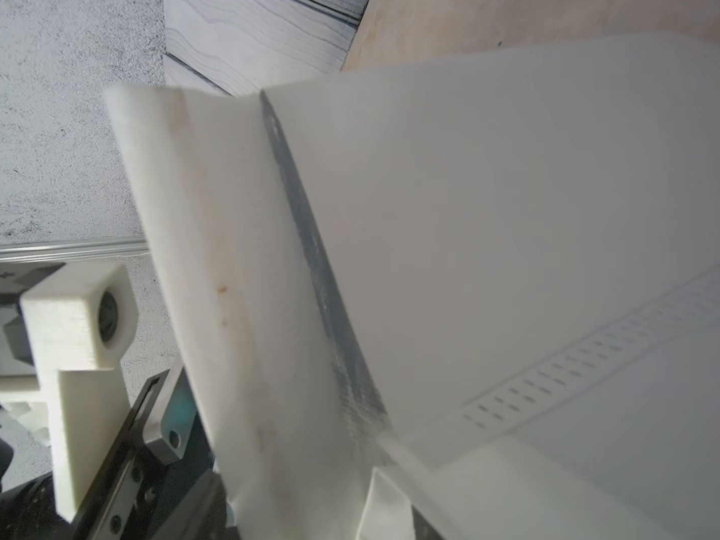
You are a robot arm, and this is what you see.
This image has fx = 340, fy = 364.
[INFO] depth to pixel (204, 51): 439 millimetres.
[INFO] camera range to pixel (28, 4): 334 millimetres.
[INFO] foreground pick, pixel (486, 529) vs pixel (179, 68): Pixel (486, 529).
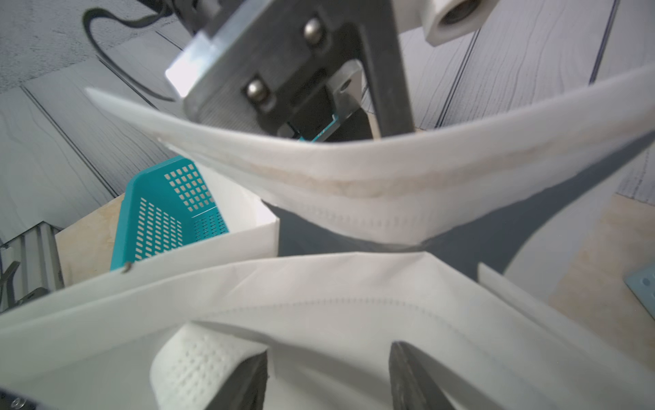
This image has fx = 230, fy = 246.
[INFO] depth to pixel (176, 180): 373 millimetres.
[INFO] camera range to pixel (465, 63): 440 millimetres.
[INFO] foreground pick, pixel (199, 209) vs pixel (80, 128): Pixel (199, 209).
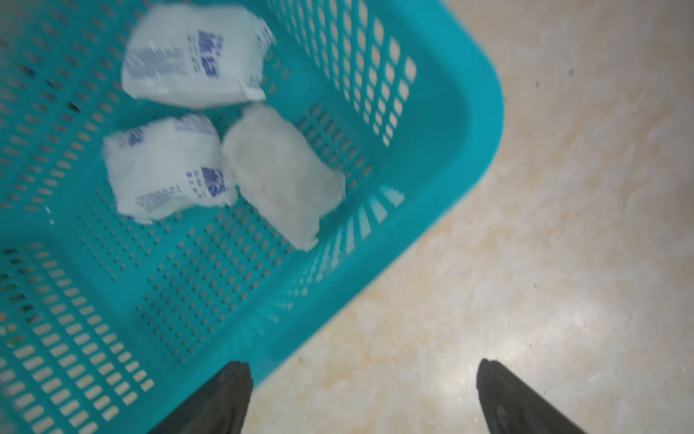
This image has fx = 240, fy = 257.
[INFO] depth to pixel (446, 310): 196 millimetres.
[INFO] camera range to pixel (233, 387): 80 millimetres.
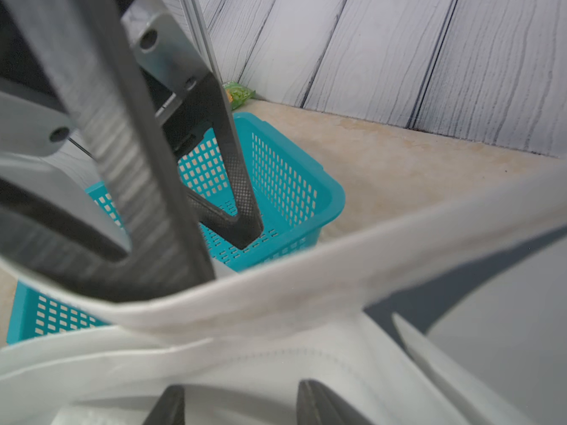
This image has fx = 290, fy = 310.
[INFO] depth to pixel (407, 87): 534 millimetres.
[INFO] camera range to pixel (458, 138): 507 millimetres.
